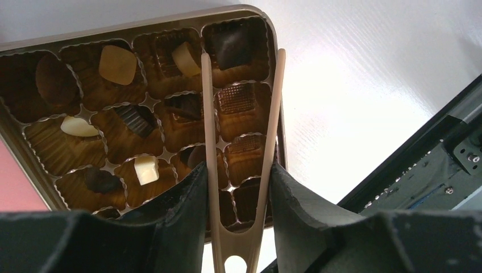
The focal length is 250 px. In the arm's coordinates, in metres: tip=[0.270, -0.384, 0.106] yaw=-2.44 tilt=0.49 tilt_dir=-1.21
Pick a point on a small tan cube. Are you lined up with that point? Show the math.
Small tan cube: pixel (117, 65)
Spot straight below the gripper: (229, 135)
Error right in the image ≈ -0.079 m
Error up in the image ≈ 0.054 m
Image right, in the arm's axes = (cos(yaw), sin(yaw)) = (cos(-2.44), sin(-2.44)) = (-0.764, -0.645)
Image up, in the arm's axes = (-sin(yaw), cos(yaw)) = (0.645, -0.764)
Move = error right · image right + error up · image up = -0.079 · (-0.764, -0.645) + 0.054 · (0.645, -0.764) = (0.095, 0.010) m
Goal = tip + move = (0.270, -0.384) + (0.095, 0.010) = (0.365, -0.374) m
Length of the move = √(0.095² + 0.010²) = 0.096 m
Lined up (within 0.02 m)? 0.096 ≥ 0.02, so no
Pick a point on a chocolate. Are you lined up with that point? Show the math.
Chocolate: pixel (55, 82)
Spot straight below the gripper: (229, 135)
Error right in the image ≈ -0.117 m
Error up in the image ≈ 0.045 m
Image right, in the arm's axes = (cos(yaw), sin(yaw)) = (cos(-2.44), sin(-2.44)) = (-0.764, -0.645)
Image up, in the arm's axes = (-sin(yaw), cos(yaw)) = (0.645, -0.764)
Move = error right · image right + error up · image up = -0.117 · (-0.764, -0.645) + 0.045 · (0.645, -0.764) = (0.118, 0.041) m
Goal = tip + move = (0.270, -0.384) + (0.118, 0.041) = (0.388, -0.343) m
Length of the move = √(0.118² + 0.041²) = 0.125 m
Lined up (within 0.02 m)? 0.125 ≥ 0.02, so no
